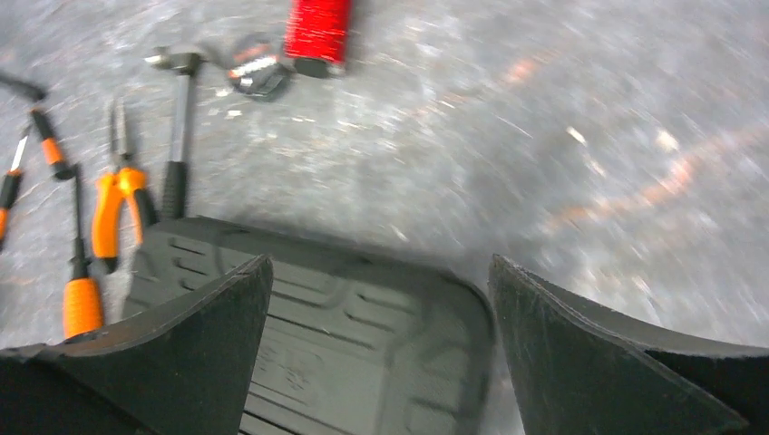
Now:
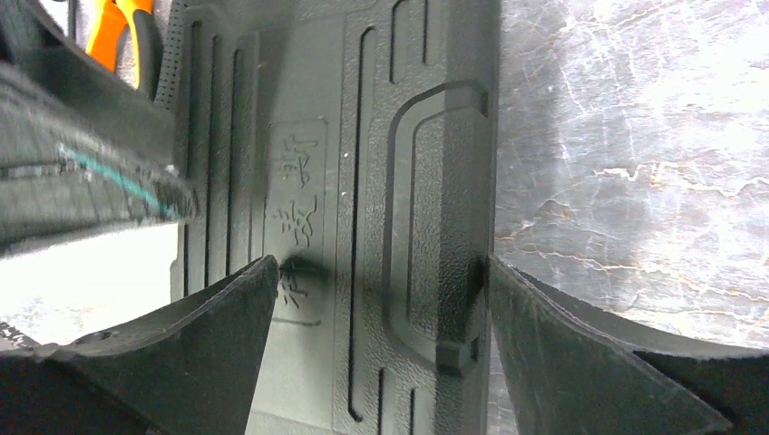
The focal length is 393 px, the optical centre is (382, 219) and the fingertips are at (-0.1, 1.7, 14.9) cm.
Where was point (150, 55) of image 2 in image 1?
[147, 219]
